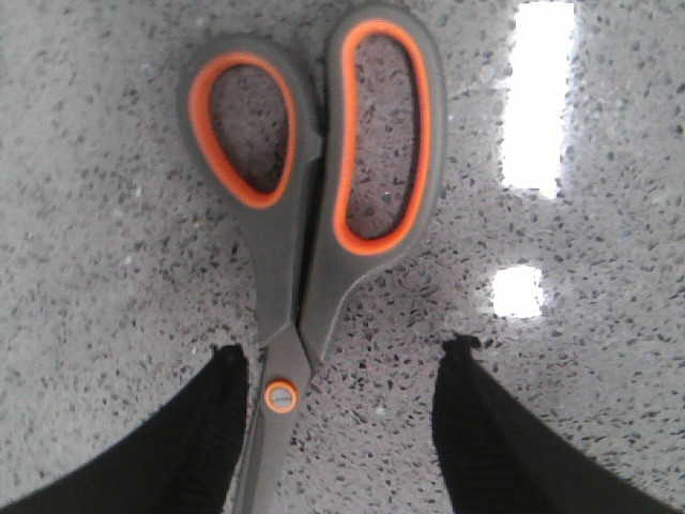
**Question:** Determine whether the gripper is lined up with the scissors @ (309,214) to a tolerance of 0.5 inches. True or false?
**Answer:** False.

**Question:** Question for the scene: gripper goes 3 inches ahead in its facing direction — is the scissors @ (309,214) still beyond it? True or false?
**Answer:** False.

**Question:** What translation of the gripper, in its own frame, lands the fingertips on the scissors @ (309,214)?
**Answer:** 0.3 inches to the left, 0.9 inches up, 2.1 inches forward.

